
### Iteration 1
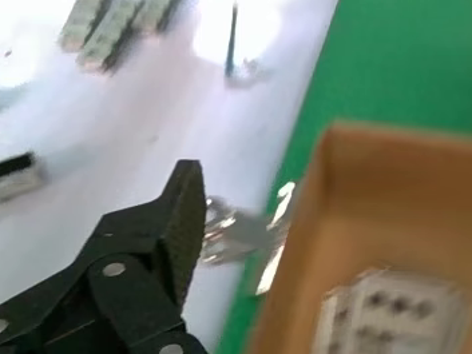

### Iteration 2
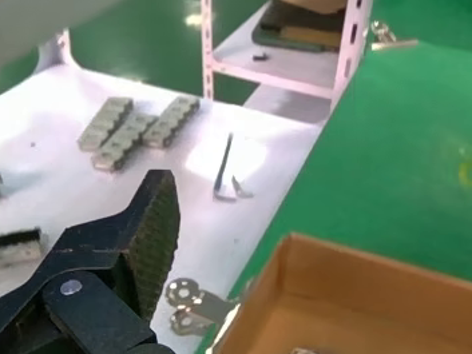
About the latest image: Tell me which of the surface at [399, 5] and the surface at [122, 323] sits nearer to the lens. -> The surface at [122, 323].
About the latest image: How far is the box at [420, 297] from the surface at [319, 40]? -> 58.8 inches.
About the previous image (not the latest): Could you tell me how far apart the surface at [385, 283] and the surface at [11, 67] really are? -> 19.5 inches.
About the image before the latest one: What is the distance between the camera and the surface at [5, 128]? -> 23.0 inches.
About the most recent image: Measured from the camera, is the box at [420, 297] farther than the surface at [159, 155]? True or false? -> False.
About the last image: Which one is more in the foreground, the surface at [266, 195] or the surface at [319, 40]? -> The surface at [266, 195].
